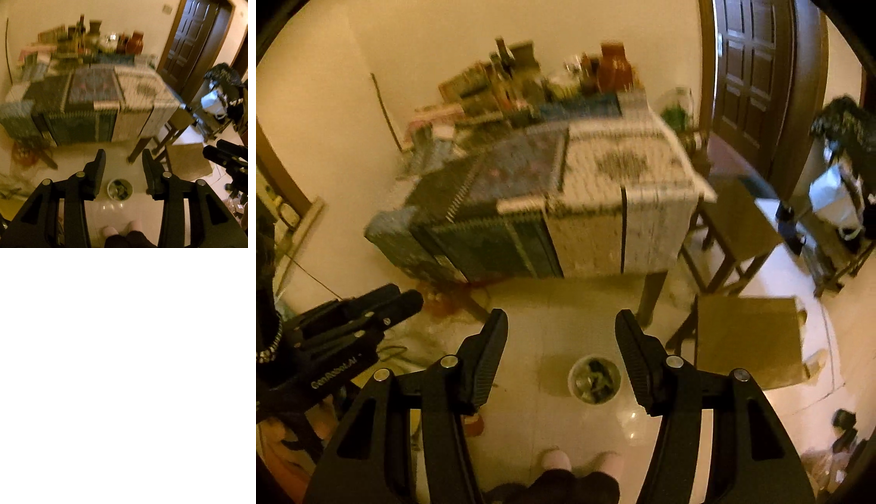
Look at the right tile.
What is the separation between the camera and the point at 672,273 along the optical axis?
1003 mm

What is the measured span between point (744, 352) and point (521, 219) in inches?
22.23

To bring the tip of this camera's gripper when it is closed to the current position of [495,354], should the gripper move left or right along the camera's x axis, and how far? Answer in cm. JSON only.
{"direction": "left", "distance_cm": 3.0}

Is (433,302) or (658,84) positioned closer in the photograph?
(658,84)

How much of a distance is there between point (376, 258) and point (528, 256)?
88.5cm

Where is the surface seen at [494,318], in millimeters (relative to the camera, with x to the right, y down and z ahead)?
(-31, 30, 108)

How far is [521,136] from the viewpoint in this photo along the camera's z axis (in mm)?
539

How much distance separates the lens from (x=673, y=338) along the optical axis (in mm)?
737

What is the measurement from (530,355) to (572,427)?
34.5 centimetres

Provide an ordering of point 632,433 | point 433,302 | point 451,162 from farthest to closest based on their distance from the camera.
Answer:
point 433,302 → point 632,433 → point 451,162

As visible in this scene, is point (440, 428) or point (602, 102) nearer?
point (440, 428)

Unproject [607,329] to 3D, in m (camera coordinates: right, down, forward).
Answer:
(0.195, 0.298, 0.917)

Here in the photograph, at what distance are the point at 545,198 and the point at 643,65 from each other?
31.19 inches

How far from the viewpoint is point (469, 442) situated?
71.2 centimetres

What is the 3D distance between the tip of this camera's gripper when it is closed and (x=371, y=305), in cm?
15.4

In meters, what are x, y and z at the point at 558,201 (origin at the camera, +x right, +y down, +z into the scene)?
(-0.003, -0.085, 0.369)

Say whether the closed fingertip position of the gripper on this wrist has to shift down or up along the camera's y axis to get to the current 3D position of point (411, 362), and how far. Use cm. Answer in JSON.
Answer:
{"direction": "down", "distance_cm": 33.6}

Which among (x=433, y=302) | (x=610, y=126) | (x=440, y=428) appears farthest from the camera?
(x=433, y=302)

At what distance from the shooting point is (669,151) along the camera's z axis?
0.40 m

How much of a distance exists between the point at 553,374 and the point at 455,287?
49.4 cm

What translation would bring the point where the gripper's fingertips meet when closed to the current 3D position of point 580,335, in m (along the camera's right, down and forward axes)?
(0.085, 0.283, 0.797)

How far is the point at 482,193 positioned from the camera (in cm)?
42.8

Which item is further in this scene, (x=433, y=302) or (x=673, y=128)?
(x=433, y=302)

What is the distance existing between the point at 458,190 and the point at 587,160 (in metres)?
0.27

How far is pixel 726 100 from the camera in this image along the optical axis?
1.24 meters

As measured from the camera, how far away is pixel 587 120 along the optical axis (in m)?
0.53

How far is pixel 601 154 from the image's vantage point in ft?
1.39
